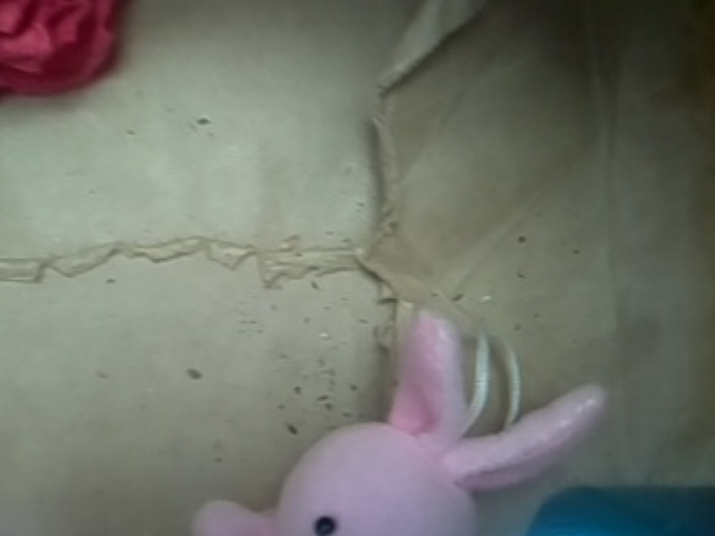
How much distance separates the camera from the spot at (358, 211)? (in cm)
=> Approx. 16.4 centimetres
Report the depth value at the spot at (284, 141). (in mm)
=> Approx. 162 millimetres
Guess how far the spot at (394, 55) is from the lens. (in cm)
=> Approx. 16.7 centimetres
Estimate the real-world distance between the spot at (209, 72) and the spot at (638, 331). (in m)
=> Approx. 0.115 metres
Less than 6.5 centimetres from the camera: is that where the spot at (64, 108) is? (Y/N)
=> N
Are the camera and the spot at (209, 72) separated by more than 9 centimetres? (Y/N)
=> Y
